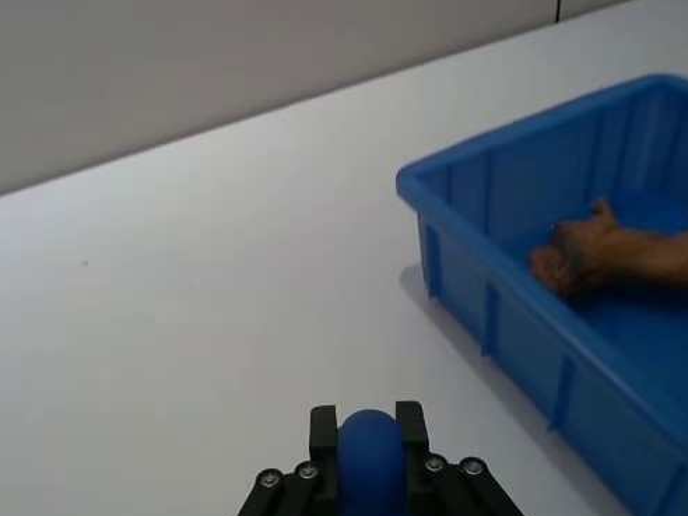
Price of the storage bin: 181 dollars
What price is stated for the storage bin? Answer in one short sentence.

The storage bin is priced at 181 dollars.

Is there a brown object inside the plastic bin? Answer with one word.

Yes

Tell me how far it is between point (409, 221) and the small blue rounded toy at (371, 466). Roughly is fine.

21 centimetres

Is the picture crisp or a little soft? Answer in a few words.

A little soft

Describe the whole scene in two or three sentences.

A black gripper at the bottom of the view holds a rounded blue object above a white surface. To the right is a blue plastic bin with a brown, figure-like object lying inside it. A plain, light-coloured wall or panel runs along the back.

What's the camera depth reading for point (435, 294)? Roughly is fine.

28 centimetres

